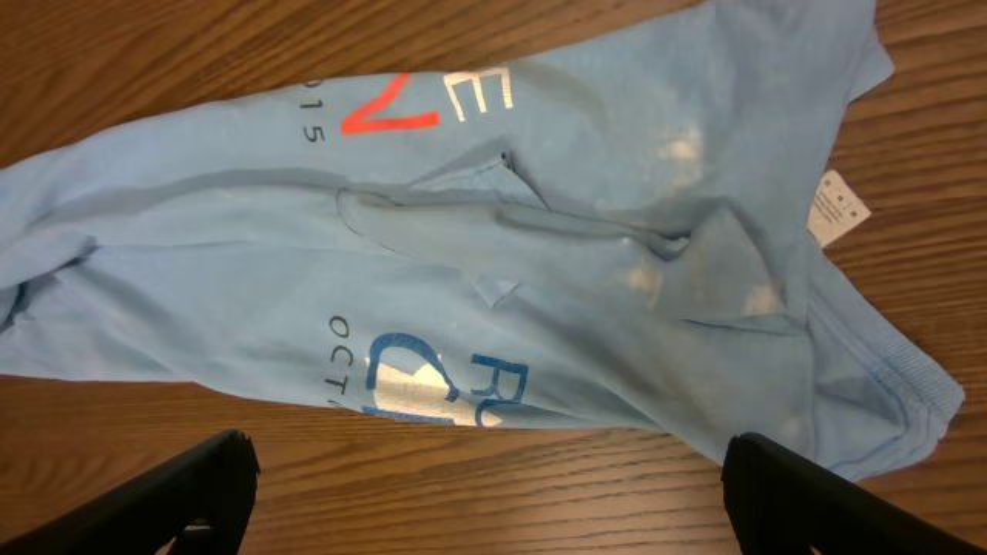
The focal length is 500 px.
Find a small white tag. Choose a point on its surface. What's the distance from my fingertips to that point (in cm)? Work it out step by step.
Where the fingertips would meet: pixel (487, 459), depth ≈ 9.5 cm
Small white tag: pixel (838, 213), depth ≈ 22.0 cm
Ahead = object depth - fingertip depth = 22.0 - 9.5 = 12.5 cm
Right of the fingertips ≈ 15.5 cm
Down from the fingertips ≈ -6.2 cm
Straight-line distance = √(ahead² + right² + down²) = √(12.5² + 15.5² + (-6.2)²) = 20.9 cm
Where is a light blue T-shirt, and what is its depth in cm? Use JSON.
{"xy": [495, 245], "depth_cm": 24.4}
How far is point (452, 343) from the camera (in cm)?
27.4
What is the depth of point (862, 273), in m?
0.220
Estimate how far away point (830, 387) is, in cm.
22.5
